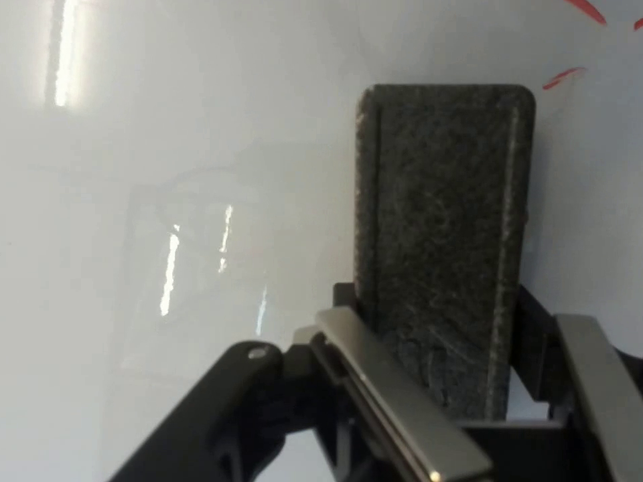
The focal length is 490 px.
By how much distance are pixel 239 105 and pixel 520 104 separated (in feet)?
0.303

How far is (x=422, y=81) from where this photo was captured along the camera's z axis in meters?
0.169

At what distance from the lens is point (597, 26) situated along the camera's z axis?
6.46 inches

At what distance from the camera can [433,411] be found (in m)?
0.086

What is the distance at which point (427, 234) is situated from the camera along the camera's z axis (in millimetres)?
144

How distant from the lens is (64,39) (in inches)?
6.69

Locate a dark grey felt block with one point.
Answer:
(442, 200)

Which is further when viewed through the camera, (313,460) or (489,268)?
(313,460)

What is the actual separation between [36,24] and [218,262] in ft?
0.326

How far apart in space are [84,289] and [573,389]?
0.544ft

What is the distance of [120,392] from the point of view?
0.638 feet

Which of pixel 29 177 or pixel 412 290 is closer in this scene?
pixel 412 290

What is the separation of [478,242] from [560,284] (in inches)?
2.23

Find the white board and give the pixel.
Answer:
(30, 221)

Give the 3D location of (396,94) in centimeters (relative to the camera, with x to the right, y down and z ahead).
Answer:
(2.1, -4.1, 13.7)

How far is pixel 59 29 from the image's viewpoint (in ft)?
0.555

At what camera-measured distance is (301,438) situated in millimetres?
191

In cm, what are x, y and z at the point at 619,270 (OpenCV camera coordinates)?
(11.0, 1.1, 17.6)

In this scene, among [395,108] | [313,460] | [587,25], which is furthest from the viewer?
[313,460]
